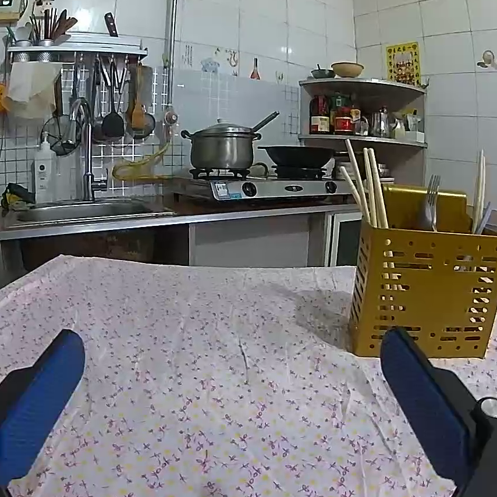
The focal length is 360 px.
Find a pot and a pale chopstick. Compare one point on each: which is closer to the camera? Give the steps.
Pot: at (222, 145), depth: about 130.9 cm
Pale chopstick: at (361, 195), depth: about 36.4 cm
Depths: 36.4 < 130.9
Answer: pale chopstick
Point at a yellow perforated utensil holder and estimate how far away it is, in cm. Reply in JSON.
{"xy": [435, 284], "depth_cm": 29.8}
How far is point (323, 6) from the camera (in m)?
1.951
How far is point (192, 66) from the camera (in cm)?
158.6
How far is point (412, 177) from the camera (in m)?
1.940
